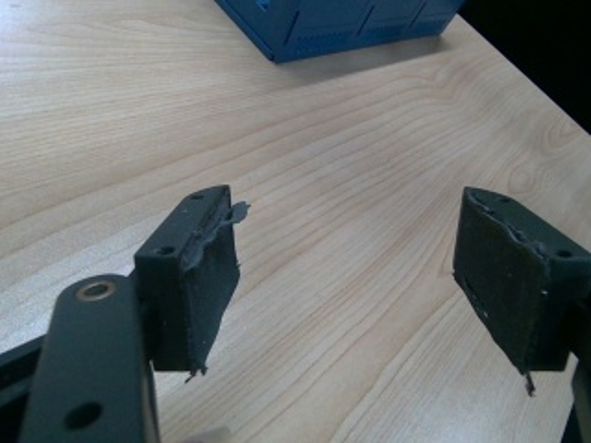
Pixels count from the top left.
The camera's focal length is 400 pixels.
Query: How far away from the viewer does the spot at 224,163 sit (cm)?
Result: That's 21.4 centimetres.
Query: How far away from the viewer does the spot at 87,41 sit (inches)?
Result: Somewhere near 8.9 inches.
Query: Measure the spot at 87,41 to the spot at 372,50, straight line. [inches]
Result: Estimated: 8.8 inches.
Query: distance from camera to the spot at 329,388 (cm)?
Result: Depth: 16.7 centimetres.
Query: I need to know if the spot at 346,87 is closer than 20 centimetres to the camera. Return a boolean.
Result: False
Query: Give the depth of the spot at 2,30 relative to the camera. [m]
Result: About 0.209 metres from the camera.
